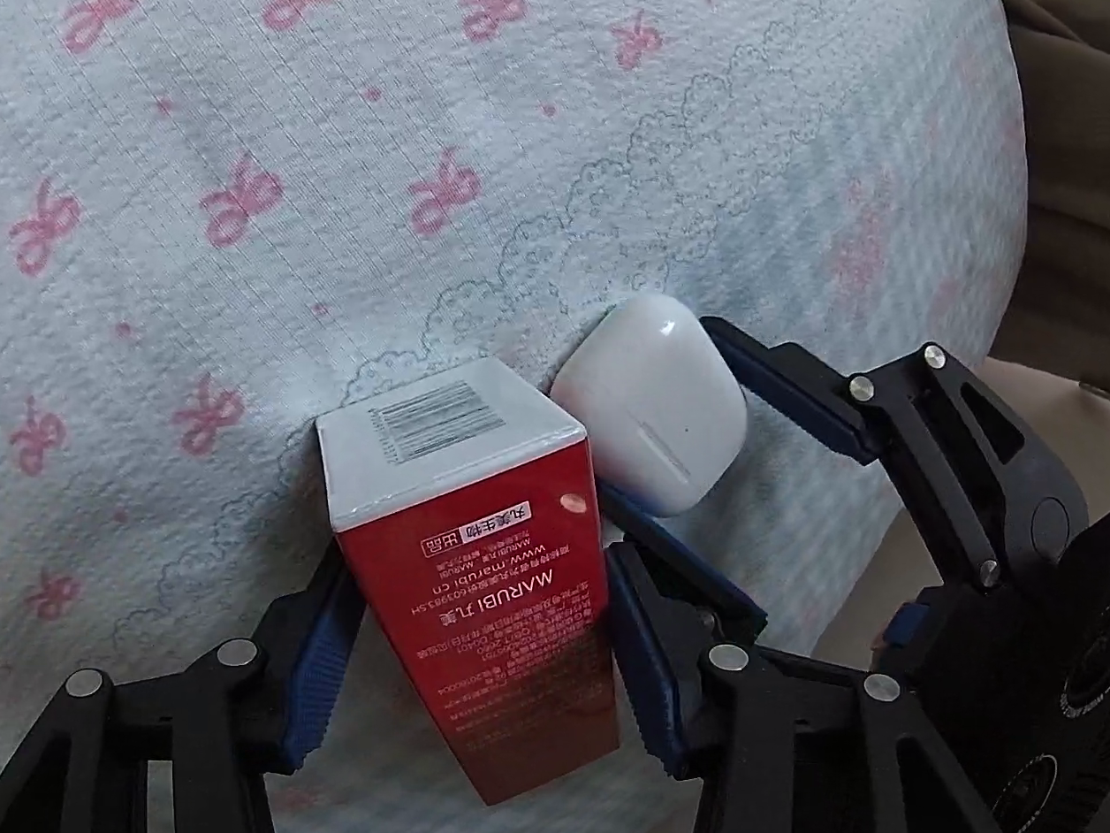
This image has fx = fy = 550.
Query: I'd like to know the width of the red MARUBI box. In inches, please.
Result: Around 1.5 inches across.
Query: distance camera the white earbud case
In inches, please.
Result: 4.4 inches.
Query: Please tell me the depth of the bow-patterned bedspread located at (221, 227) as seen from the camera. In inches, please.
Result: 3.1 inches.
